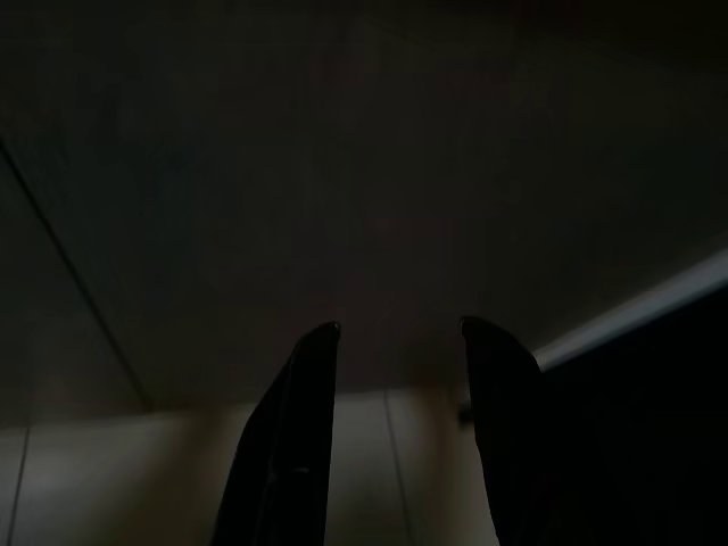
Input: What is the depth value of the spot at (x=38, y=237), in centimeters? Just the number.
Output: 25.2
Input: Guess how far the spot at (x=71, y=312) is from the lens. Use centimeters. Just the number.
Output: 33.6
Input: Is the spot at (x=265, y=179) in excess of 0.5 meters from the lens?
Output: no
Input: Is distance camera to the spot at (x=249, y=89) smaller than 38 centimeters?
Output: yes
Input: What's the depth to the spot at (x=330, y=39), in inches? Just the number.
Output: 6.7
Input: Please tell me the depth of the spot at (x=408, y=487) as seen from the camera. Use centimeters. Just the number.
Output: 75.1
